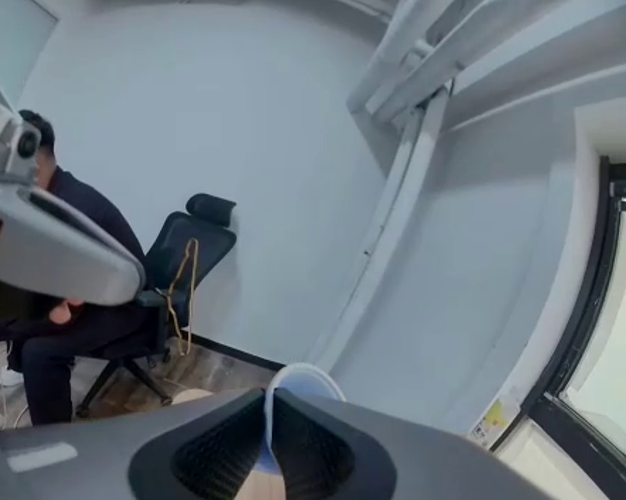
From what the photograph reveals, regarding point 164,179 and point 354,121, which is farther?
point 354,121

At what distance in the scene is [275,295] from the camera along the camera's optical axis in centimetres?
137.0

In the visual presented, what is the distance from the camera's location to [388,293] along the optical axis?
116.3cm

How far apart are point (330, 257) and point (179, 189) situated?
1.081m

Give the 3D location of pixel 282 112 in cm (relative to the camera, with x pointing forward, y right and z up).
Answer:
(129.0, -16.4, 89.1)

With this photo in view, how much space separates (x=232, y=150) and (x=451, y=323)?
1.432 m

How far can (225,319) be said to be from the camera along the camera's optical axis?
4.325 feet

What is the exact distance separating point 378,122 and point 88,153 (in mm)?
2099

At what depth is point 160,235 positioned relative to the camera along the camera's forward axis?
3.469ft

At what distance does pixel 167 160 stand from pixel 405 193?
1.392m

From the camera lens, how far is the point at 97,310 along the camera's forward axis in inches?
17.46

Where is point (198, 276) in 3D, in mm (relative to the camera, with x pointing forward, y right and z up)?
(967, -568, -125)

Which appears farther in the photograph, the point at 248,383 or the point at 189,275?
the point at 248,383

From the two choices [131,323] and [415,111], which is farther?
[415,111]

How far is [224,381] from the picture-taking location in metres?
1.116

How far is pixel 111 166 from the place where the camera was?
3.534ft

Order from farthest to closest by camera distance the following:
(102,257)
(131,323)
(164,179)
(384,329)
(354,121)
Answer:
(354,121) → (164,179) → (384,329) → (131,323) → (102,257)

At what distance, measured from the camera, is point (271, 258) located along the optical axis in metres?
1.348

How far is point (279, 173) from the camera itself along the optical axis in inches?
51.96

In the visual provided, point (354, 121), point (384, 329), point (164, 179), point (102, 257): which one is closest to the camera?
point (102, 257)

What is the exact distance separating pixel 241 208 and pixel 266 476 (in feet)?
4.267

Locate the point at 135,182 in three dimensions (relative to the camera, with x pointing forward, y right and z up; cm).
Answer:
(113.0, -115.7, 50.9)

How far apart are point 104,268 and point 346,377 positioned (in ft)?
4.397
